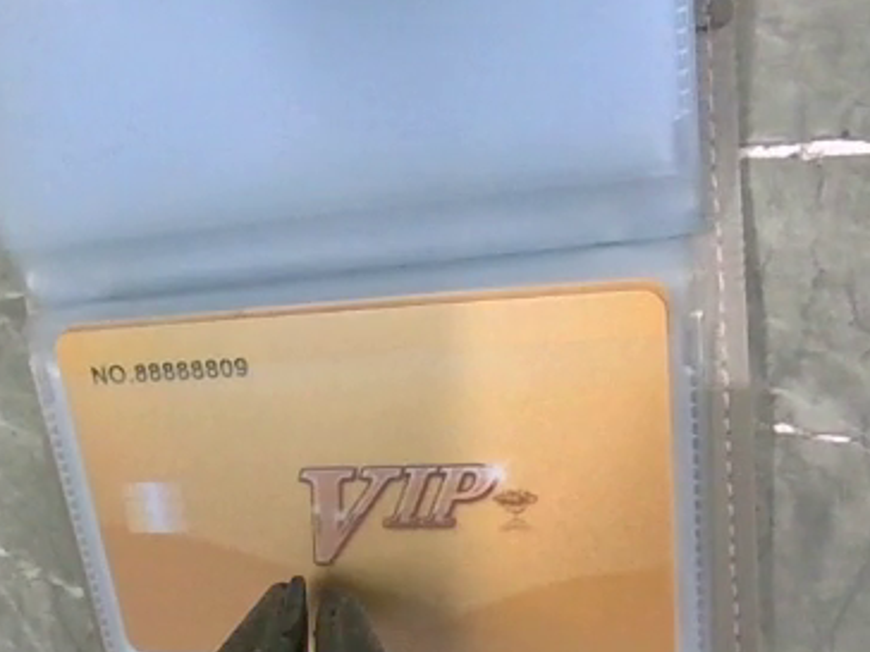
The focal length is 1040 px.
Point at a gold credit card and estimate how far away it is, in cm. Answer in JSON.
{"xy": [402, 447], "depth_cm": 14.2}
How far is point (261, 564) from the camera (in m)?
0.155
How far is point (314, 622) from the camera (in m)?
0.144
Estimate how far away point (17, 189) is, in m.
0.147
